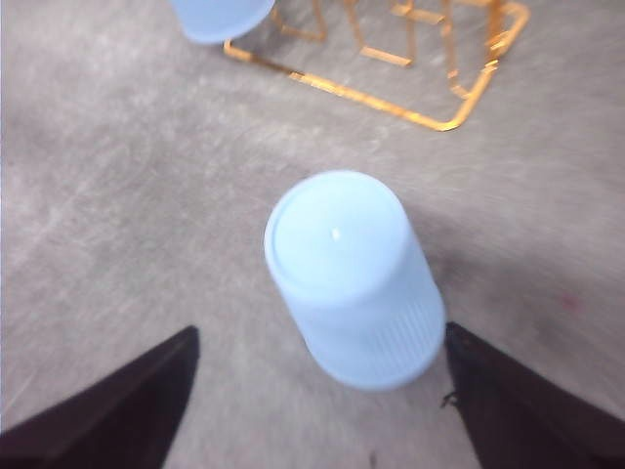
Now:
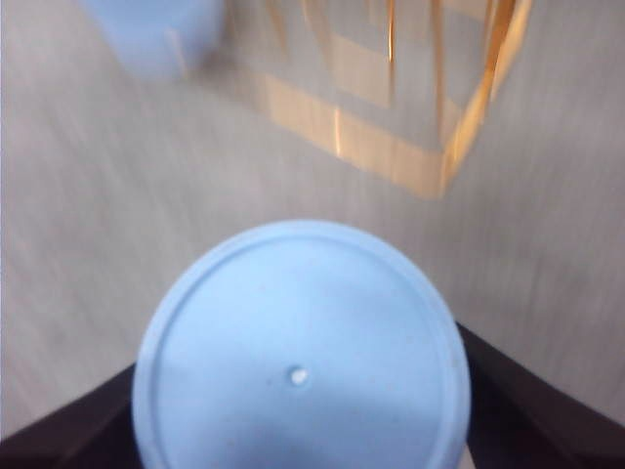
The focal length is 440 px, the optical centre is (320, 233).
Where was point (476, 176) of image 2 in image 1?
[484, 115]
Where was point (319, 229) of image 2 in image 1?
moved
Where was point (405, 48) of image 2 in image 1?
[422, 26]
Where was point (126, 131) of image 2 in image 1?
[185, 99]
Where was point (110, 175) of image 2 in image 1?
[169, 132]
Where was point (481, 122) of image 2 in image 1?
[488, 75]
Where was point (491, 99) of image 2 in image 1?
[496, 58]
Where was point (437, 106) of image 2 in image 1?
[449, 66]
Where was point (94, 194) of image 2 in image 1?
[154, 147]
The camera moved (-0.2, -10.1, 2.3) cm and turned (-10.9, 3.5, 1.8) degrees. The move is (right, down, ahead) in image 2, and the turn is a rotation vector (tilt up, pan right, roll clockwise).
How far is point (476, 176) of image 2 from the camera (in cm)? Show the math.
Same point in image 1: (484, 115)
Lens distortion: small
With the camera's turn undone = (484, 115) rotated by (10.9, -3.5, -1.8) degrees = (459, 18)
Parallax in y = 18 - 176 = -158 px
Pixels from centre = 18 - 233 = -215 px
Depth = (focal length * move down - pixels from centre * move ahead) / parallax = (440 * (-10.1) - (-215) * 2.3) / (-158) = (-4444 - (-494.5)) / (-158) = -3949.5 / (-158) = 25.0 cm
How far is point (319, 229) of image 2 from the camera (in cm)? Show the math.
Same point in image 1: it moved, so can't triangulate
Estimated depth ≈ 8.3 cm
